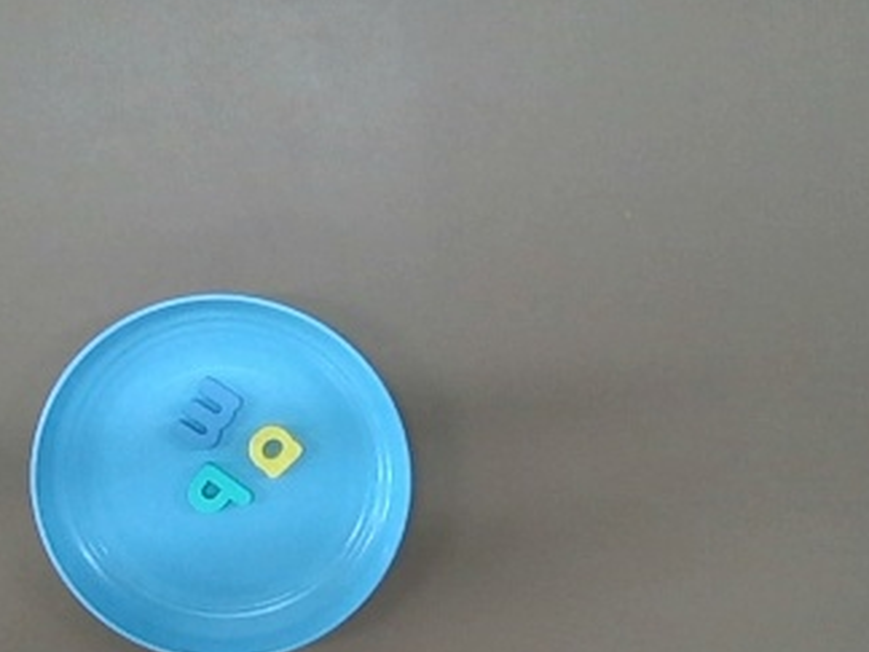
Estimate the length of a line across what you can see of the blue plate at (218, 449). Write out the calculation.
Real size ~ 19.5 cm
Edge pixels: (33, 478), (409, 478)
Size in pixels = 409 - 33 = 376 px
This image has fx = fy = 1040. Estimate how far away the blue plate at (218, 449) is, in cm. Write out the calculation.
Depth = focal length * real size / size in pixels = 1040 * 19.5 / 376 = 53.9 cm
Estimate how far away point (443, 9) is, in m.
0.520
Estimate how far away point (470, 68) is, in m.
0.525
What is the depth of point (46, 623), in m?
0.578
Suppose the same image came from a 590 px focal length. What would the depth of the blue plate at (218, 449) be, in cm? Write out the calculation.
Depth = focal length * real size / size in pixels = 590 * 19.5 / 376 = 30.6 cm
